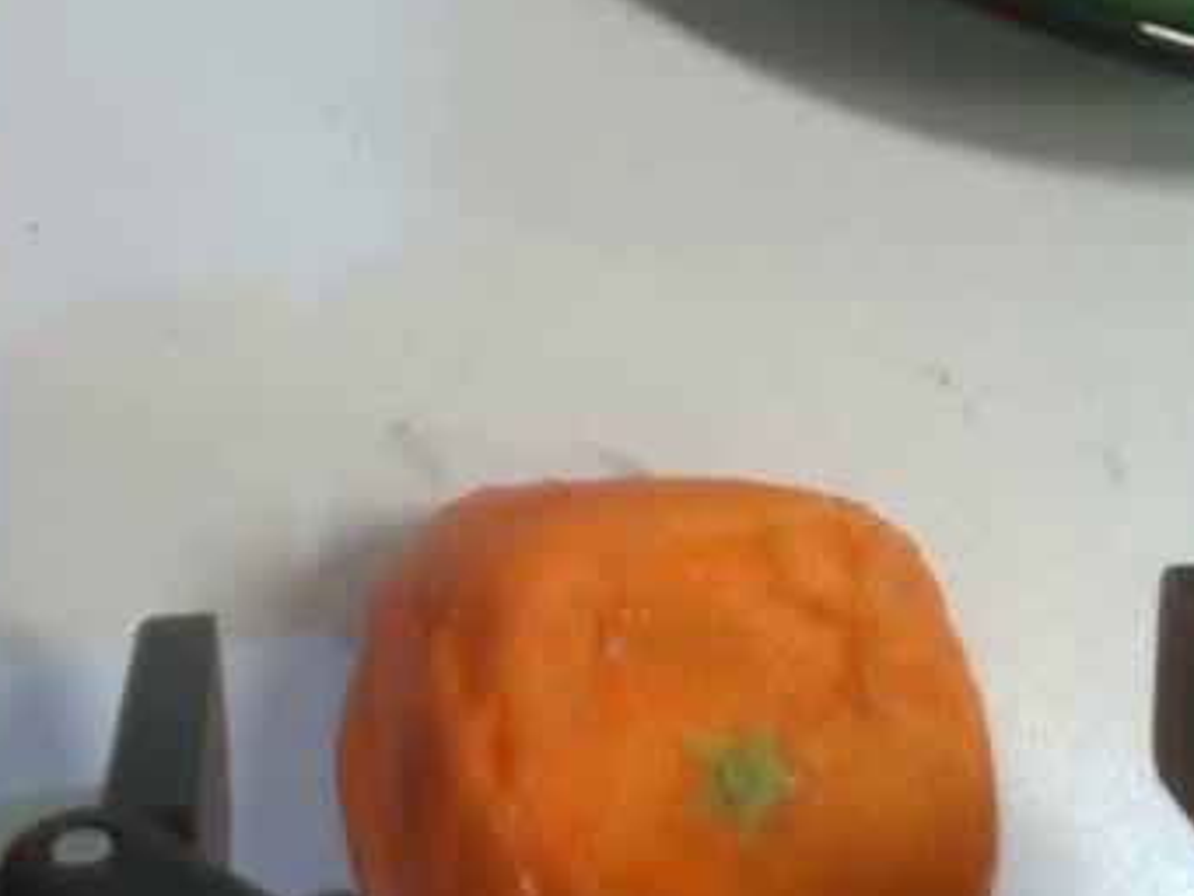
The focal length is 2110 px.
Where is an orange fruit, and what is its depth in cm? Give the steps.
Location: (667, 747)
Opposite edges: (342, 774), (983, 709)
Span in pixels = √((983 − 342)² + (774 − 709)²) = 644 px
Physical span ≈ 5.9 cm
Distance from the camera = focal length × physical span ÷ span in pixels = 2110 × 5.9 ÷ 644 = 19.3 cm
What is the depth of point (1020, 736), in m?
0.226
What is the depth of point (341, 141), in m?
0.240
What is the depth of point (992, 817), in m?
0.180
